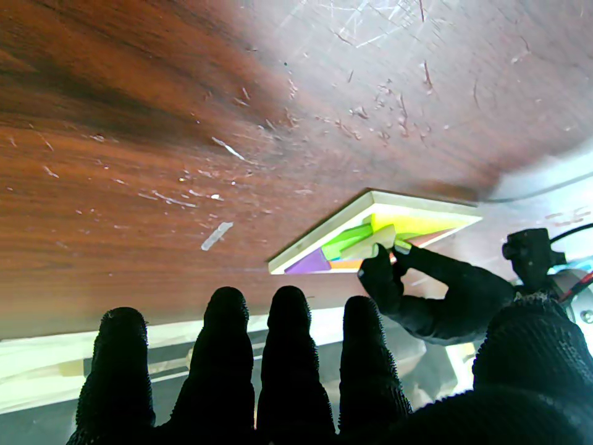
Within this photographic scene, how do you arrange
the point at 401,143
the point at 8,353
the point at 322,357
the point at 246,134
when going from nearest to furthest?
the point at 246,134
the point at 401,143
the point at 8,353
the point at 322,357

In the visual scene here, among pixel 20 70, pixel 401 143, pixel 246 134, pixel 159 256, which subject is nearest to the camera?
pixel 20 70

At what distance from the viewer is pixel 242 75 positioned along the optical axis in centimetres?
13.6

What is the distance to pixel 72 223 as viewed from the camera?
0.21 m

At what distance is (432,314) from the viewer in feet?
0.99

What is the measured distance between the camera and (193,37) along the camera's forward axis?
11.6 centimetres

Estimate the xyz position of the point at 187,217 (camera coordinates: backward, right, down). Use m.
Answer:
(-0.236, -0.077, -0.004)

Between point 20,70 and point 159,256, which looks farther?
point 159,256

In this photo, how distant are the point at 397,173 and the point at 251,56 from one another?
147 mm

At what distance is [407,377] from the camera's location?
0.92m

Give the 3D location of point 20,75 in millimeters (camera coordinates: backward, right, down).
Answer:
(-114, -96, -51)

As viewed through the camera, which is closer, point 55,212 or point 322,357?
point 55,212

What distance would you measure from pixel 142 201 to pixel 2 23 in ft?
0.39

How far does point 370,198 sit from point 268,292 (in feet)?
0.96

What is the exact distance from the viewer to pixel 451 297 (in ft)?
1.00

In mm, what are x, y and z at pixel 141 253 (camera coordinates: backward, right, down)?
(-277, -129, 26)

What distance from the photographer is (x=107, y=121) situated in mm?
141

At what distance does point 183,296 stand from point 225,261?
13.5 cm

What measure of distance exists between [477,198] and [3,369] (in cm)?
61.1

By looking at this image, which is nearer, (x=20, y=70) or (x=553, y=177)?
(x=20, y=70)

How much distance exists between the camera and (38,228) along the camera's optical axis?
0.21 meters

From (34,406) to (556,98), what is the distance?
0.64 m

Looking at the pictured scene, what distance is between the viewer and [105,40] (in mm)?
110
